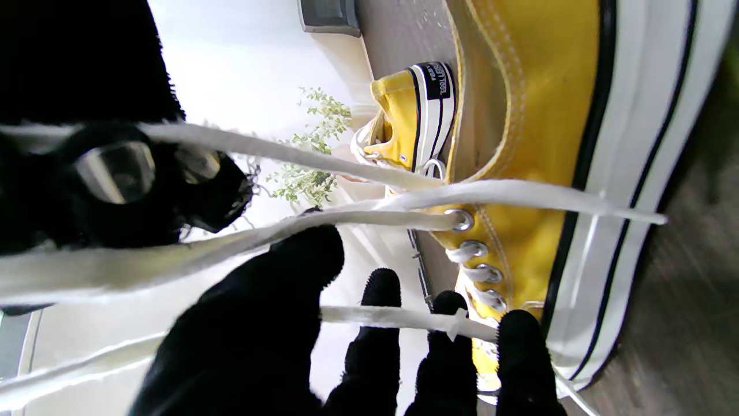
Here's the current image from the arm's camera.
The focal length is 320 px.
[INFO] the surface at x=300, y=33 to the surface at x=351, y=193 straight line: 371 mm
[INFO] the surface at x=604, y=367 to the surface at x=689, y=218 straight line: 79 mm
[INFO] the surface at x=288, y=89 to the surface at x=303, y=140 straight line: 110 mm
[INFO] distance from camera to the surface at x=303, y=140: 548 mm
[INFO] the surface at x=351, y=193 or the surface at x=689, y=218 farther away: The surface at x=351, y=193
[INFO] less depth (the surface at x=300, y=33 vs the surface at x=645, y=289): The surface at x=645, y=289
